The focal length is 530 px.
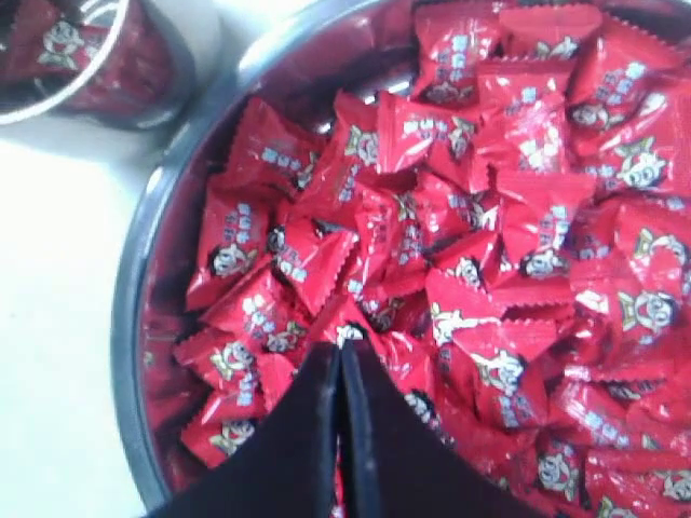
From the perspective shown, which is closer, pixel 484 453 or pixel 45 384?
pixel 484 453

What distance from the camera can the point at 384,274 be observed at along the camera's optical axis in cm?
16.4

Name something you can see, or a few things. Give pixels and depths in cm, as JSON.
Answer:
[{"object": "red candies", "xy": [507, 216], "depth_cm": 16.0}, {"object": "cup", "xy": [75, 59], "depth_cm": 15.7}]

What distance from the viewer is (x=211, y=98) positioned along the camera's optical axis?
0.153m

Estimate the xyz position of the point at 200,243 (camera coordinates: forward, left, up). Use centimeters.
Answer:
(16.7, 4.5, -0.2)

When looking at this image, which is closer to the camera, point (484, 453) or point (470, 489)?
point (470, 489)

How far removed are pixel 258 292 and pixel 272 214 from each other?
1.09 inches

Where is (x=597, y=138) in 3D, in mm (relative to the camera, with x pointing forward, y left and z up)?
(163, -77, 30)

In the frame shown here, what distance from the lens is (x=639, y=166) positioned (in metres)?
0.157

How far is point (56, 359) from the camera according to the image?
0.196 metres

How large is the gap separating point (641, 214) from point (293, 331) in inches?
4.40

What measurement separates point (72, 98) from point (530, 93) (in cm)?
12.2

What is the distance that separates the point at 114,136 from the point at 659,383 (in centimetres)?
17.3

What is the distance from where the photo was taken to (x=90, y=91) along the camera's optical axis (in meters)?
0.117

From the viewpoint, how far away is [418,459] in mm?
72

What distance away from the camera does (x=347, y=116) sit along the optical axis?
0.169 meters

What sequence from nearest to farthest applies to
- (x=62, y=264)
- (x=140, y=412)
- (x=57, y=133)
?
(x=57, y=133) → (x=140, y=412) → (x=62, y=264)

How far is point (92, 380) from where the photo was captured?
0.641 feet
